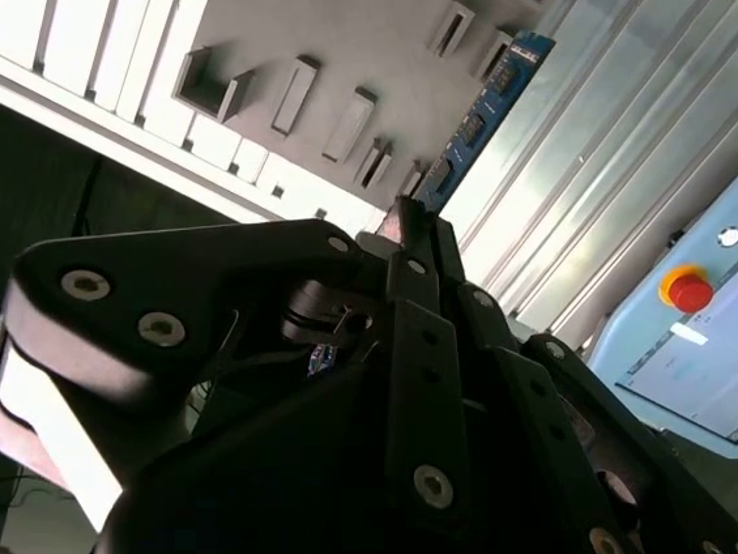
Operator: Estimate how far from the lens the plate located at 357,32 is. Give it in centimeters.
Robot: 35.9 cm
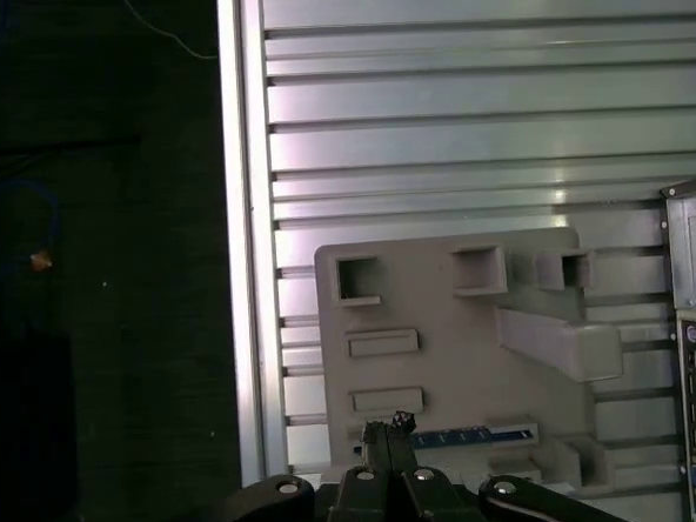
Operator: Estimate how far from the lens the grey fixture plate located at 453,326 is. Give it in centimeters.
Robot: 37.3 cm
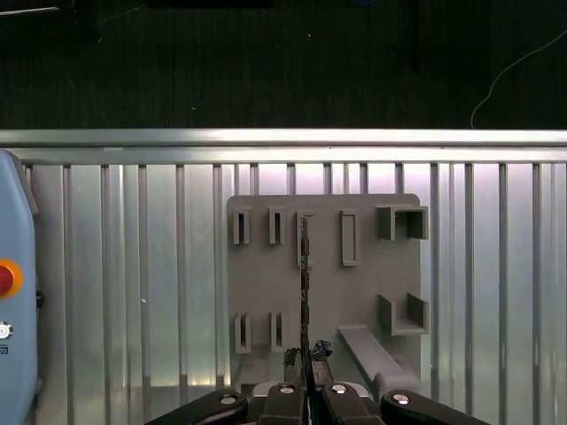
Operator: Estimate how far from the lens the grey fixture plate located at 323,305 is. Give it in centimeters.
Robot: 37.3 cm
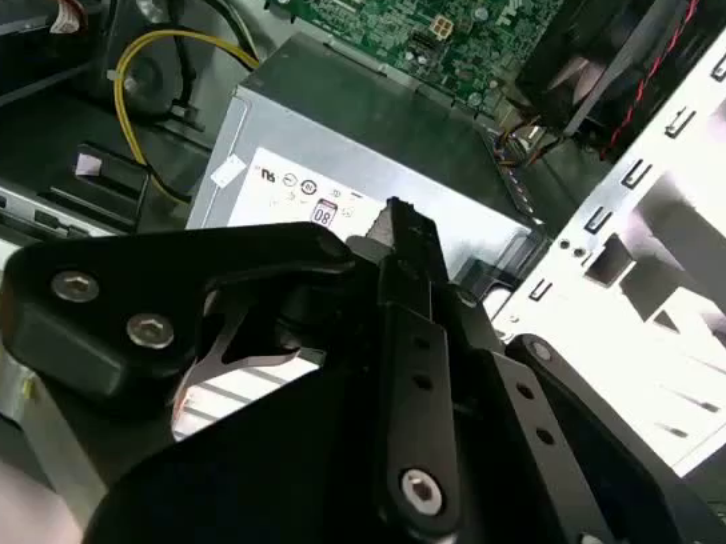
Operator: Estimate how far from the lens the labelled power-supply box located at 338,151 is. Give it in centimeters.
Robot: 21.0 cm
